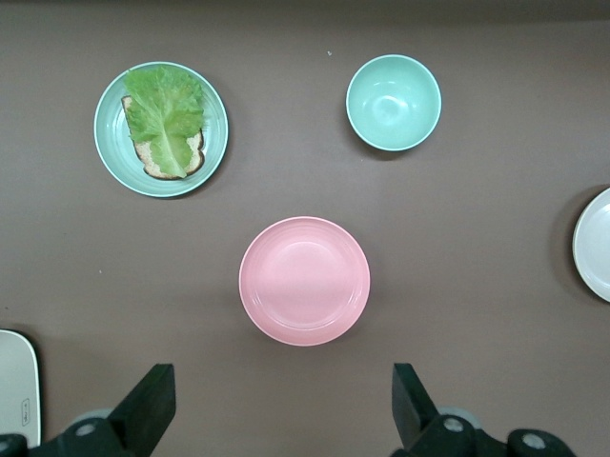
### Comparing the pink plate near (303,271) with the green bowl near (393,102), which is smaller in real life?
green bowl

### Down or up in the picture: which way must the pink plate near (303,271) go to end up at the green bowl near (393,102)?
up

